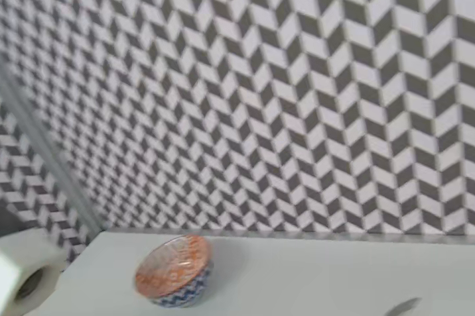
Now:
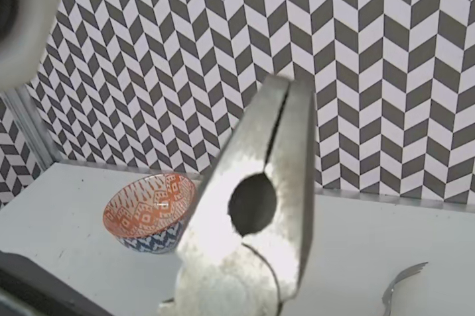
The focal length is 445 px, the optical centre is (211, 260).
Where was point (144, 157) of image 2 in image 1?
[175, 218]
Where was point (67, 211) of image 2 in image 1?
[112, 273]
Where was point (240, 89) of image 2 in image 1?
[244, 155]
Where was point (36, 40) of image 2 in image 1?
moved
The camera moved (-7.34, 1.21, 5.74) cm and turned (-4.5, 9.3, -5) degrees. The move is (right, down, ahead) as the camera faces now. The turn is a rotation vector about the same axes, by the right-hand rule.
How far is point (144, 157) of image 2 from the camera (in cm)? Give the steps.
Same point in image 1: (175, 218)
Lens distortion: small, but non-square pixels can throw off triangulation
Depth: about 68.4 cm
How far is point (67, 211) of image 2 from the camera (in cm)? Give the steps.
Same point in image 1: (112, 273)
Lens distortion: small
With the camera's turn undone = (112, 273) rotated by (4.5, -9.3, 5) degrees = (33, 225)
Shift in x = 33 - 67 = -34 px
Pixels from centre = 33 - 211 = -178 px
Depth = (focal length * move right - pixels from centre * move ahead) / shift = (445 * (-7.34) - (-178) * 5.74) / (-34) = (-3266.3 - (-1021.72)) / (-34) = -2244.58 / (-34) = 66.0 cm
